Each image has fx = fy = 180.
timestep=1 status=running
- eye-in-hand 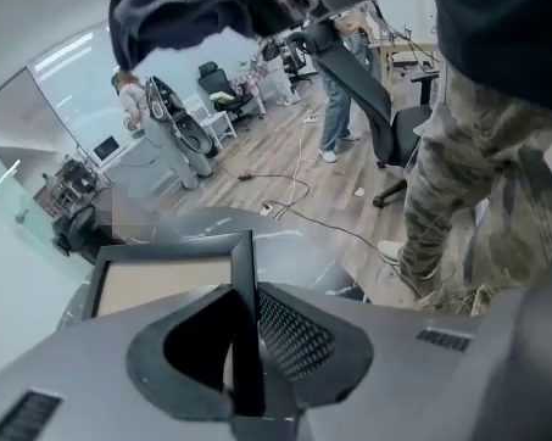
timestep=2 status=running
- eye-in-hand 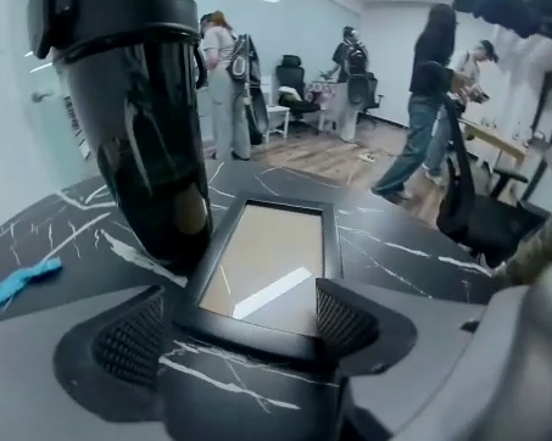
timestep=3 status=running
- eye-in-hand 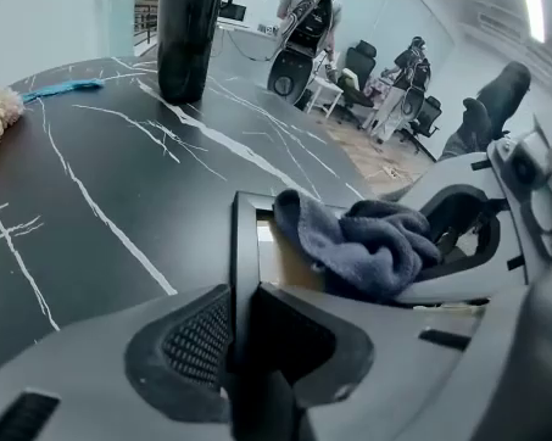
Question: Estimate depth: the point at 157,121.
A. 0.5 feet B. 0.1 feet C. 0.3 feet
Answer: A

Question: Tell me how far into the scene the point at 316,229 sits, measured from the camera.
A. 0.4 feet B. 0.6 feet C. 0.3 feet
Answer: A

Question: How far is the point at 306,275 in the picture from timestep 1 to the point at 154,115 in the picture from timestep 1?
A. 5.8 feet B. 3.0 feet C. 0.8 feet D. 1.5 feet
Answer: A

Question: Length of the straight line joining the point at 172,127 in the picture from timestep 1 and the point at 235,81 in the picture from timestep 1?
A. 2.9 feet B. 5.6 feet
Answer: B

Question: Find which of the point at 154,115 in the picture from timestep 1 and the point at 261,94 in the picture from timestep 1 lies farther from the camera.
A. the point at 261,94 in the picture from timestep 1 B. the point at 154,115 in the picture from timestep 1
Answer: A

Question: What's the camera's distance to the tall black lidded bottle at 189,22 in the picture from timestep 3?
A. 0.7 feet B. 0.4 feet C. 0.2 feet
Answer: B

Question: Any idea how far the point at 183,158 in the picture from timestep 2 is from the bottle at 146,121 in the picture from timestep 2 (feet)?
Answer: 0.1 feet.

